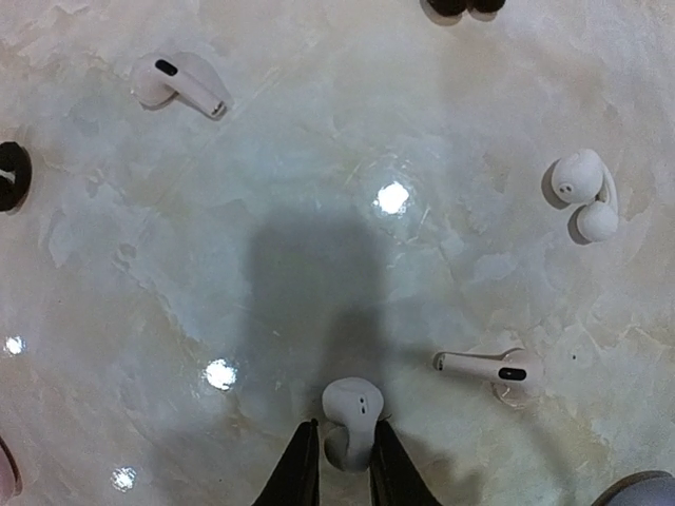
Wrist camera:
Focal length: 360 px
<question>In the picture, if the plain white earbud at pixel <353, 403> slid a little to the left, would the sideways gap between the plain white earbud at pixel <353, 403> and the two-lobed white earbud at pixel <585, 195> widen?
A) yes
B) no</question>
<answer>A)</answer>
<question>If this photo is mirrored horizontally, which side of the stemmed earbud at pixel <179, 82> will the plain white earbud at pixel <353, 403> be on, right or left?
A) right
B) left</question>
<answer>B)</answer>
<question>Held up as a printed transparency and seen from its printed side, which side of the two-lobed white earbud at pixel <585, 195> would the stemmed earbud at pixel <179, 82> be on, left or right?
A) left
B) right</question>
<answer>A)</answer>
